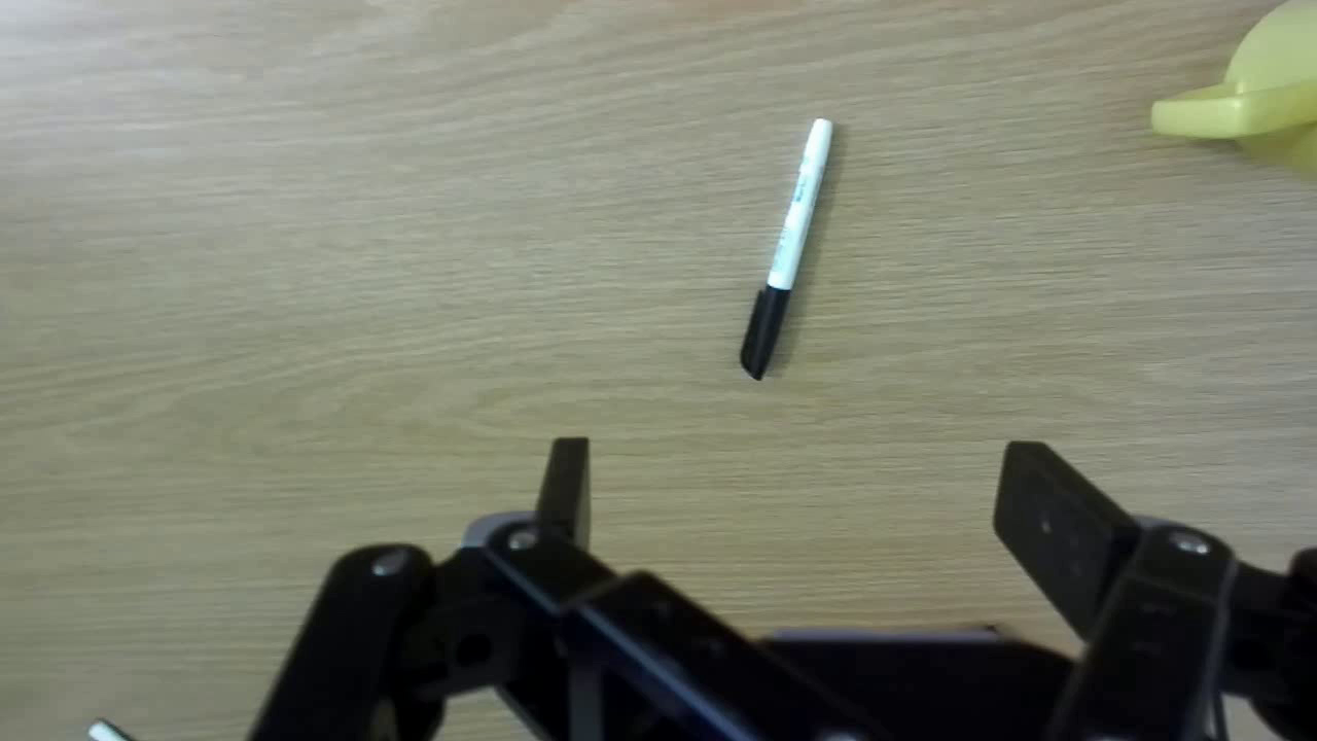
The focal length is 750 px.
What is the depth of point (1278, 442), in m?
0.44
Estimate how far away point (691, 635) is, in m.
0.09
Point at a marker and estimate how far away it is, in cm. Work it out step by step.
Position in the image: (791, 248)
Edge pixels: (750, 375), (828, 120)
Apparent size = sqrt((828 - 750)^2 + (375 - 120)^2) = 267 px
True size: about 13.7 cm
Depth = focal length * true size / apparent size = 750 * 13.7 / 267 = 38.5 cm
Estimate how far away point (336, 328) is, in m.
0.41
